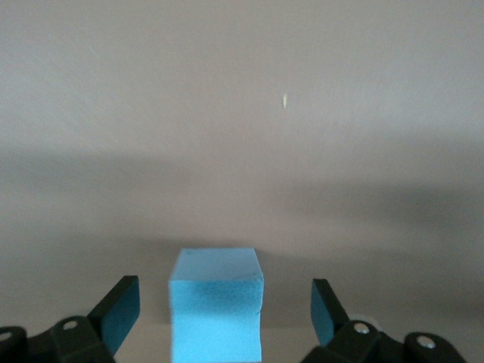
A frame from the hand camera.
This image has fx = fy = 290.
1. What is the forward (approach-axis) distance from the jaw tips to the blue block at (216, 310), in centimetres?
About 1.5 centimetres
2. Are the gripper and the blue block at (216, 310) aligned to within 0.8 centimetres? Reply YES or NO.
NO
